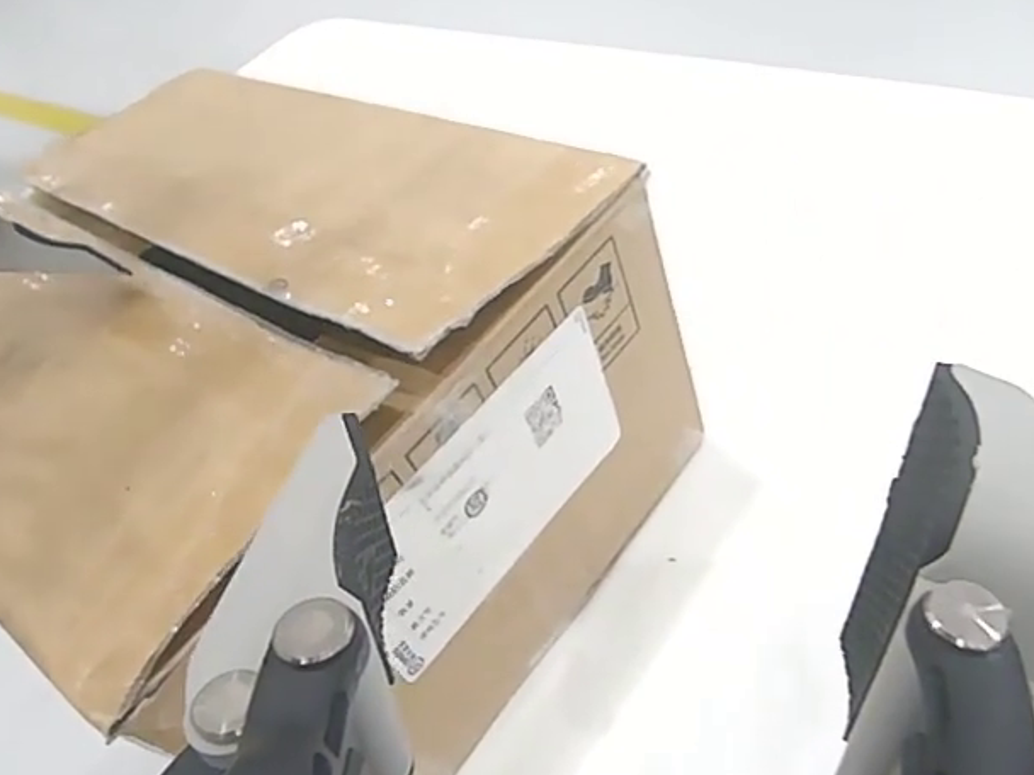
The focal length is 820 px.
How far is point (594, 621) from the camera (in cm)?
36.3
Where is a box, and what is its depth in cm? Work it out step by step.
Position in the image: (94, 444)
Edge pixels: (26, 651), (629, 161)
Size in pixels = sqrt((629 - 26)**2 + (651 - 161)**2) = 777 px
Actual size ~ 23.9 cm
Distance from the camera = focal length * actual size / size in pixels = 820 * 23.9 / 777 = 25.2 cm
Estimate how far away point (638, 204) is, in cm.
28.9
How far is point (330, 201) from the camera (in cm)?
31.9
